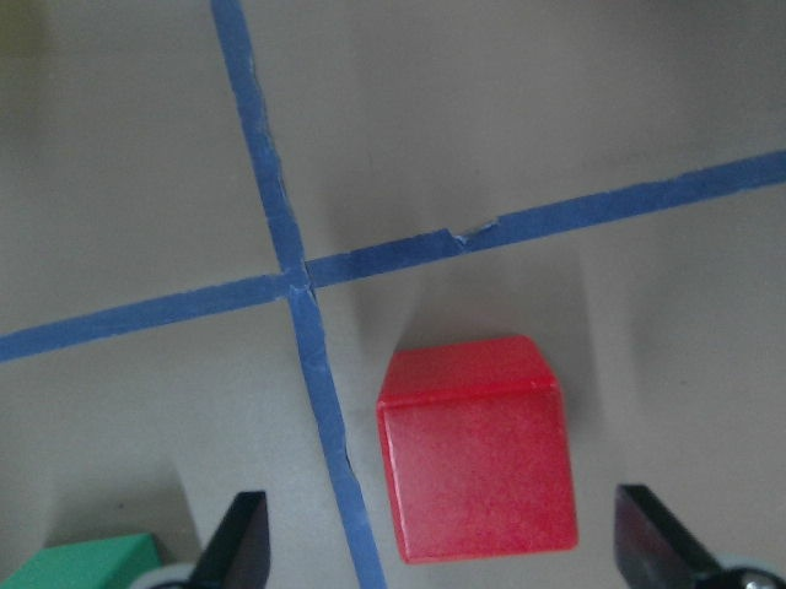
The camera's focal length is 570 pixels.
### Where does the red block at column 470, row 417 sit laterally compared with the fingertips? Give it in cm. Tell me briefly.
Best guess: 0.8 cm right.

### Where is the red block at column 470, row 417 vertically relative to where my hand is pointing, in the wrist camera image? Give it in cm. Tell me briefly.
Offset is 2.7 cm up.

